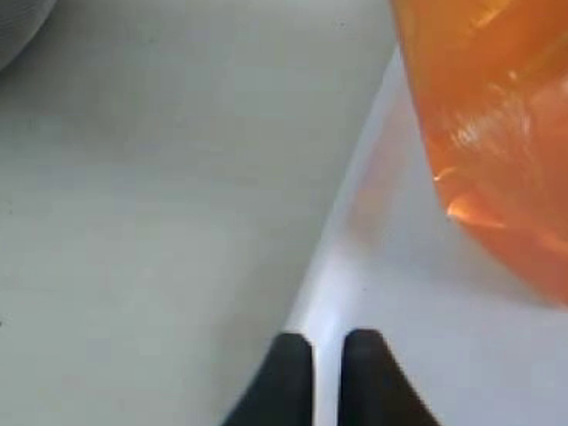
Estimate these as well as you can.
| the orange soap bottle located at (565,62) depth (from camera) (mm) | 142 |
| the point at (164,185)/the point at (519,412) farther from lens | point at (164,185) |
| depth reading for the point at (374,65) (mm) | 311 |
| more distant of the point at (130,10) / the point at (224,250) | point at (130,10) |
| the point at (202,190) depth (mm) | 305 |
| the point at (243,20) range from camera (mm) | 341 |
| measured distance the point at (519,412) to the point at (130,10) (mm) | 248 |
